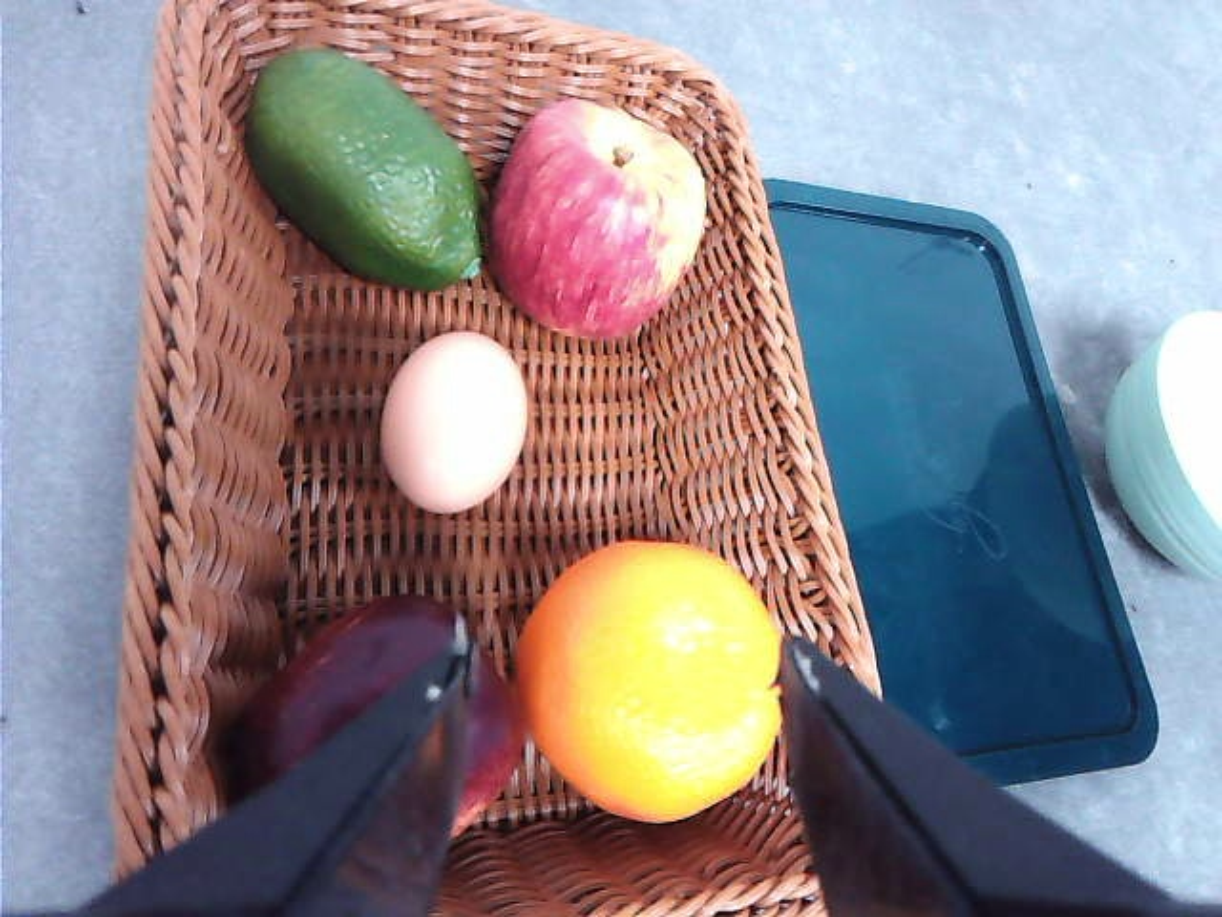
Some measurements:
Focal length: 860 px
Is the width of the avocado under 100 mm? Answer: Yes.
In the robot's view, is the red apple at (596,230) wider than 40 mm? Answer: Yes.
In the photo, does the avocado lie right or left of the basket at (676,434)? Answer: left
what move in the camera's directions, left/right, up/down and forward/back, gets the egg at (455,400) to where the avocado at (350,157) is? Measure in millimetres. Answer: 32 left / 72 up / 3 forward
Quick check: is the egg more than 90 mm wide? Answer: No.
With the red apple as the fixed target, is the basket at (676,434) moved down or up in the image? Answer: up
